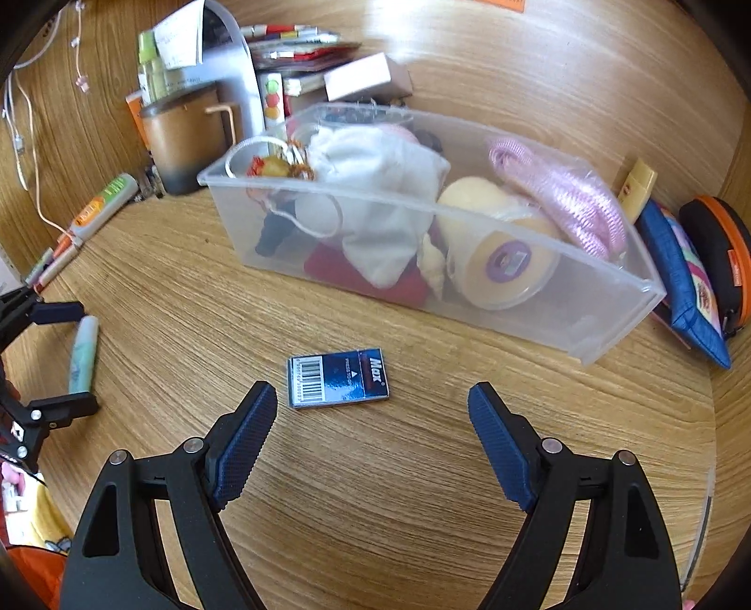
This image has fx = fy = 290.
From the viewpoint of this photo, the barcode at (311, 380) is 5 inches away.
